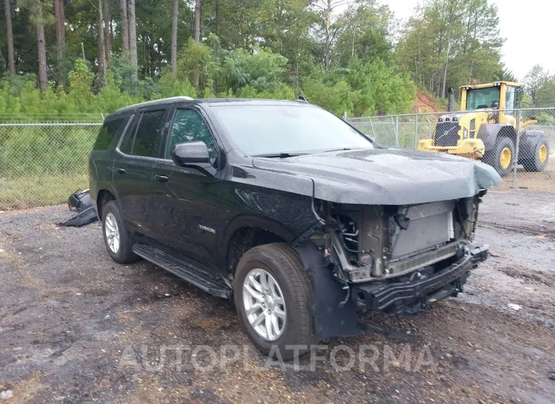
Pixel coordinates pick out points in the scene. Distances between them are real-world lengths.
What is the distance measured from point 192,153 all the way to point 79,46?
3451 centimetres

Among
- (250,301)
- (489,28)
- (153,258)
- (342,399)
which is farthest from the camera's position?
(489,28)

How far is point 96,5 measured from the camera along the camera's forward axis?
2786 cm

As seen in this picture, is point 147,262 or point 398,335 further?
point 147,262

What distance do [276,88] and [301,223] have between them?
17348mm

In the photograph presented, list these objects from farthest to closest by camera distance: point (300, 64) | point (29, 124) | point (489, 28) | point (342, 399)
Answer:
point (489, 28)
point (300, 64)
point (29, 124)
point (342, 399)

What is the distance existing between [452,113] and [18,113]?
36.8 feet

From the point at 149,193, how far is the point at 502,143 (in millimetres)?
10876

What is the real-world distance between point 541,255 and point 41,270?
20.3 ft

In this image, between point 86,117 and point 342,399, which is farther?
point 86,117

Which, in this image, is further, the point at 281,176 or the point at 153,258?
the point at 153,258

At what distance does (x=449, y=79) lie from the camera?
47.8 m

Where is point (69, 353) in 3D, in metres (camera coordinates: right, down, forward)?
(-1.59, 1.15, 3.44)

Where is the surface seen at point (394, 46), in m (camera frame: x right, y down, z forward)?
(10.12, -13.36, 38.88)

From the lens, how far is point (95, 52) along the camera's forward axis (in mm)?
33906

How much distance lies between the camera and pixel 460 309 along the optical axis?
405 cm

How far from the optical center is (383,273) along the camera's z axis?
294 cm

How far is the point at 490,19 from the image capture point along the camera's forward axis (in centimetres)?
4525

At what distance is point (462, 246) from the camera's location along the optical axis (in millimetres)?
3555

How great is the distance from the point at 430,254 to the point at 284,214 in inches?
45.1

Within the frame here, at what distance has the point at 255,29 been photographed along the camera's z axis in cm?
3278

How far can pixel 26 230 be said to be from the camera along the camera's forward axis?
773 centimetres

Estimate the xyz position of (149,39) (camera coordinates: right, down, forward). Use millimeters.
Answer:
(-10285, -13012, 36281)
